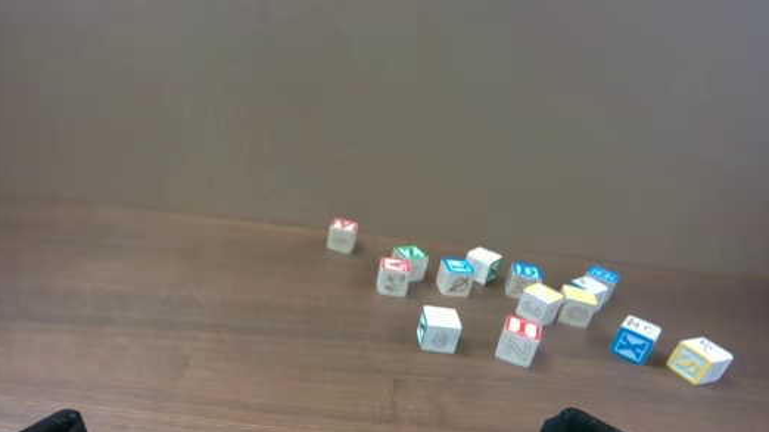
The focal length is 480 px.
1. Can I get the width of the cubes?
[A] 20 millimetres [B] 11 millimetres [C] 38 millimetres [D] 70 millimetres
C
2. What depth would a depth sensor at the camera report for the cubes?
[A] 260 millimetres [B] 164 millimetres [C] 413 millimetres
C
